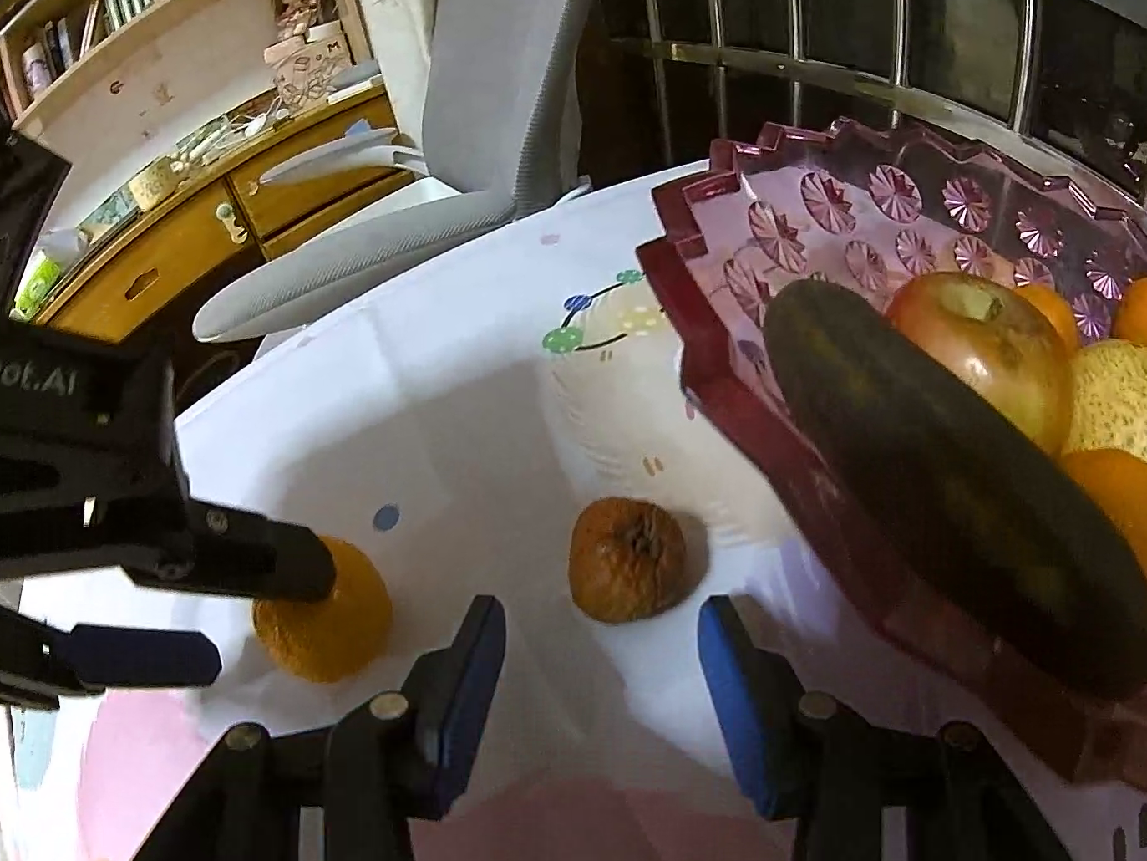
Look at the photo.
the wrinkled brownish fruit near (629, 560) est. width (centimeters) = 2.9
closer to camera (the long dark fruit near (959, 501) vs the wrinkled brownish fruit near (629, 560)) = long dark fruit
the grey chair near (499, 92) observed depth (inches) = 15.2
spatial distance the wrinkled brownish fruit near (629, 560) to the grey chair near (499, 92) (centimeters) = 48.3
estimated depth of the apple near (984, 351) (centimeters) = 9.0
